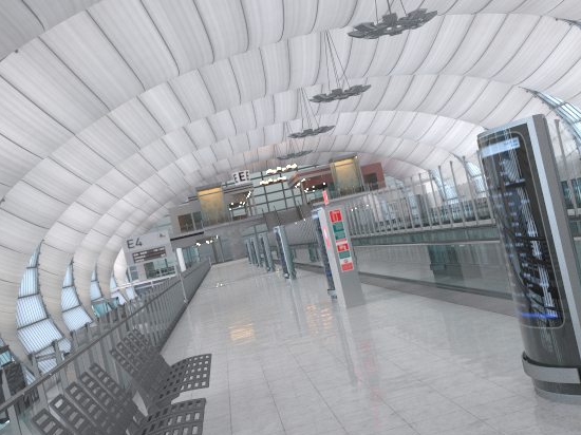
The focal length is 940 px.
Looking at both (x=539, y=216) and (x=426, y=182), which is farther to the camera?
(x=426, y=182)

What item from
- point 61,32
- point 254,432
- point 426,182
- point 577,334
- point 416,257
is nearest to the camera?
point 577,334

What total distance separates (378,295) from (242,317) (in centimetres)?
373

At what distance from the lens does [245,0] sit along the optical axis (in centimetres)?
4387

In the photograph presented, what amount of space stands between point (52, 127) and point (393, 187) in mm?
25829

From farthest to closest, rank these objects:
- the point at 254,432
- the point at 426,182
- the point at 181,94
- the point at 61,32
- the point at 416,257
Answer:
the point at 181,94
the point at 61,32
the point at 426,182
the point at 416,257
the point at 254,432

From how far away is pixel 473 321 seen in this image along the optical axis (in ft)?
36.0

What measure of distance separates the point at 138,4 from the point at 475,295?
107 ft

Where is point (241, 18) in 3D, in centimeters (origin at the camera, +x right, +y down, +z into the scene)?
(-231, -950, 4511)

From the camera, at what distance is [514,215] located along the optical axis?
6.12 m

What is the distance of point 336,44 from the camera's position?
6234cm

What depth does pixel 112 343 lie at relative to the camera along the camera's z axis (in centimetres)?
1168

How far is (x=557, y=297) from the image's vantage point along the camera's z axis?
5.88 meters

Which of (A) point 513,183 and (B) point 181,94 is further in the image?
(B) point 181,94

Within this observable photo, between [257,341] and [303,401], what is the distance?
6.16 metres

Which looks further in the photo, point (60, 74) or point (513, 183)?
point (60, 74)

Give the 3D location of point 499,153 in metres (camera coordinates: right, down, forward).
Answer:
(1.39, -0.43, 6.15)

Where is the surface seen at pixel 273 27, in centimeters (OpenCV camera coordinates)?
(-85, -954, 4739)

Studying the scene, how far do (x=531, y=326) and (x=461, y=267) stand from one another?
22.3 feet

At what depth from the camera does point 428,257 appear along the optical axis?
14909 millimetres

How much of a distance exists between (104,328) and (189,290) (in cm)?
2589

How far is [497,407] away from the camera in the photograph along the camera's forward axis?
641 cm

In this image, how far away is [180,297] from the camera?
2928 centimetres
